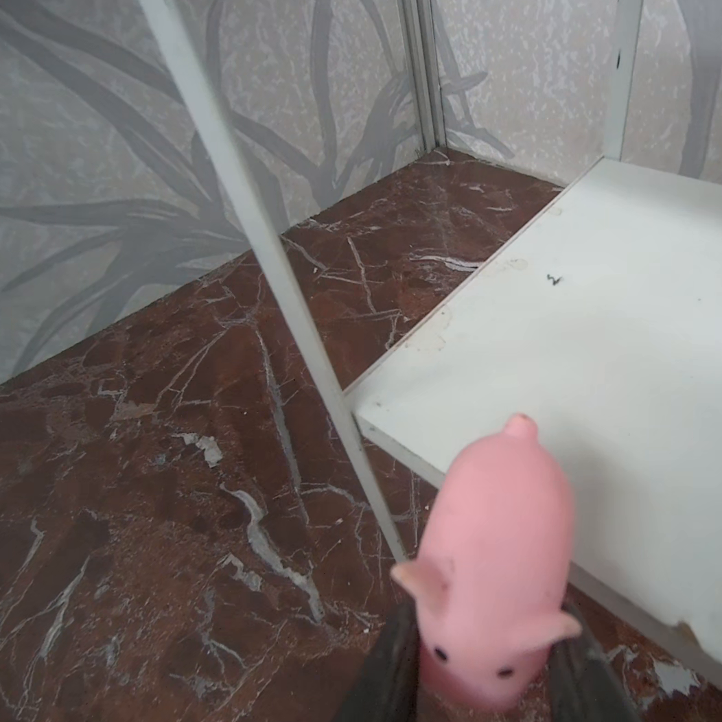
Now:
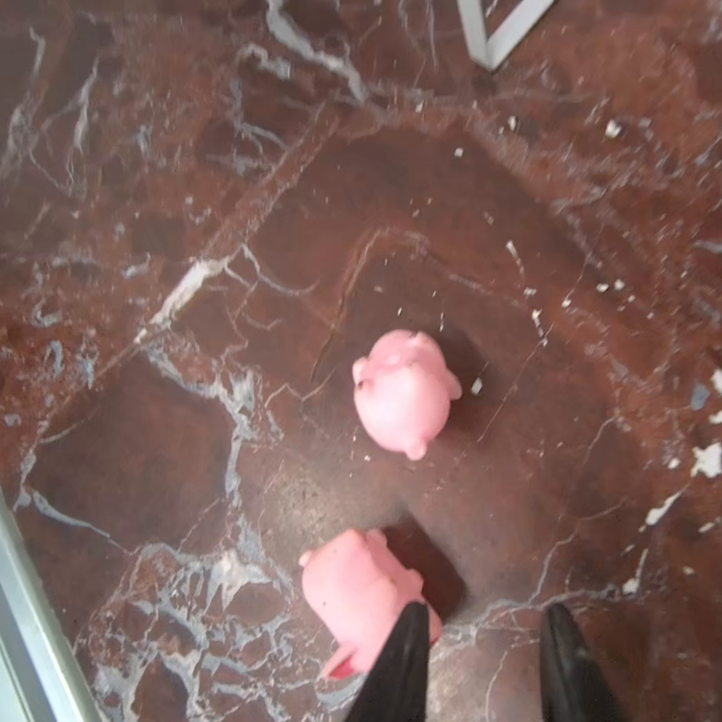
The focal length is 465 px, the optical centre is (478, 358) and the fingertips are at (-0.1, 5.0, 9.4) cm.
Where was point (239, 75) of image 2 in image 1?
[215, 586]
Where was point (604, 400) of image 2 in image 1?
out of view
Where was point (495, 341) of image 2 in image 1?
out of view
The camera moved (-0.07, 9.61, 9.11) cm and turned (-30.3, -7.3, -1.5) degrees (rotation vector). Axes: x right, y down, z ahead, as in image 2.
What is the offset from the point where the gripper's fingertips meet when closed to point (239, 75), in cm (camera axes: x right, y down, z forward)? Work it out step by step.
In image 1: (215, 586)
Lens distortion: small, but non-square pixels can throw off triangulation
Depth by eye: about 23.7 cm
Right of the camera: about -12.2 cm
Down from the camera: about -13.6 cm
Offset = (right, down, depth) - fingertips = (-12.2, -13.6, 23.7) - (-0.1, 5.0, 9.4) = (-12.1, -18.6, 14.3) cm
Between the fingers? no
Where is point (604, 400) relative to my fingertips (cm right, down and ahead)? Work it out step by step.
In image 1: out of view, so can't triangulate
Depth by eye: about 16.6 cm
Right of the camera = (x - centre x) * depth / focal length = (604 - 478) * 16.6 / 465 = 4.5 cm
Down from the camera = (y - centre y) * depth / focal length = (400 - 358) * 16.6 / 465 = 1.5 cm
Offset = (right, down, depth) - fingertips = (4.5, 1.5, 16.6) - (-0.1, 5.0, 9.4) = (4.6, -3.5, 7.2) cm
Between the fingers? no
